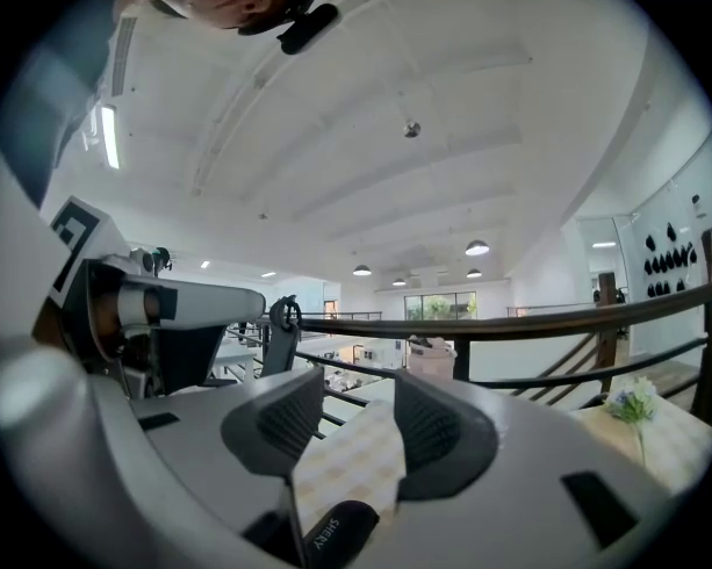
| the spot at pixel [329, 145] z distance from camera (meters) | 2.51 |
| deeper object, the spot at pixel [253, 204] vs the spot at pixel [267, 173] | spot at pixel [253, 204] |
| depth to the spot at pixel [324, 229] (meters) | 5.52 |
